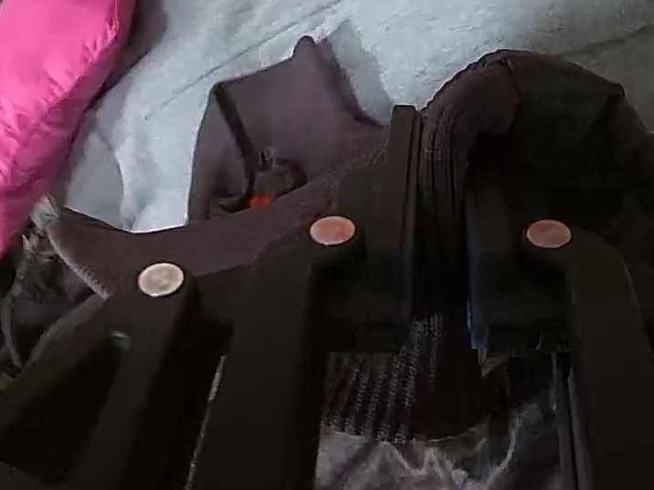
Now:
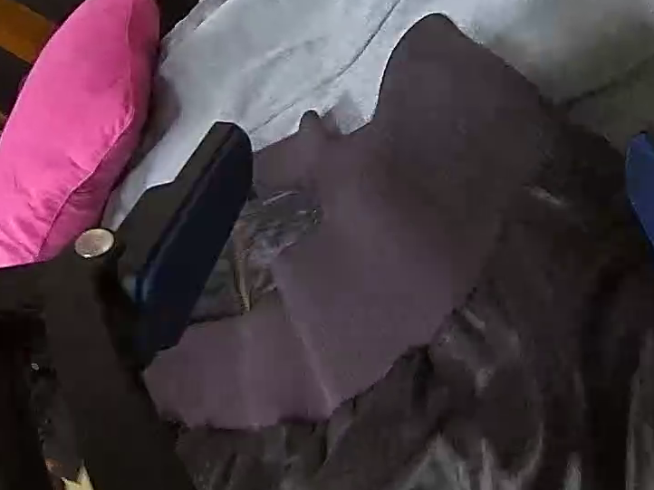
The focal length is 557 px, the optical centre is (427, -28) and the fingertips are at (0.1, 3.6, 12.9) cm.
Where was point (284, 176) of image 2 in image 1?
[272, 106]
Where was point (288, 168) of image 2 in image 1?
[277, 98]
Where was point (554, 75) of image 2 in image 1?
[578, 19]
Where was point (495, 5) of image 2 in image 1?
out of view
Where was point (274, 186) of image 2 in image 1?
[261, 116]
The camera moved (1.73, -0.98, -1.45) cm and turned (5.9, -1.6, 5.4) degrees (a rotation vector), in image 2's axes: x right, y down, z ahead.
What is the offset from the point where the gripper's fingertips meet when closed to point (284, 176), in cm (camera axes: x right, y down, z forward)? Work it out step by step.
In image 1: (272, 106)
Lens distortion: too large to triangulate
Depth ≈ 33.0 cm
Right of the camera ≈ -9.1 cm
Down from the camera ≈ 13.0 cm
Offset = (right, down, depth) - fingertips = (-9.1, 13.0, 33.0) - (0.1, 3.6, 12.9) = (-9.2, 9.4, 20.1) cm
If I closed now, would that point be between the fingertips? no
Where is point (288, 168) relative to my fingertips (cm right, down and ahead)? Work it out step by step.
In image 1: (277, 98)
Lens distortion: too large to triangulate
Depth ≈ 33.4 cm
Right of the camera ≈ -9.0 cm
Down from the camera ≈ 12.6 cm
Offset = (right, down, depth) - fingertips = (-9.0, 12.6, 33.4) - (0.1, 3.6, 12.9) = (-9.1, 9.0, 20.5) cm
If I closed now, would that point be between the fingertips? no
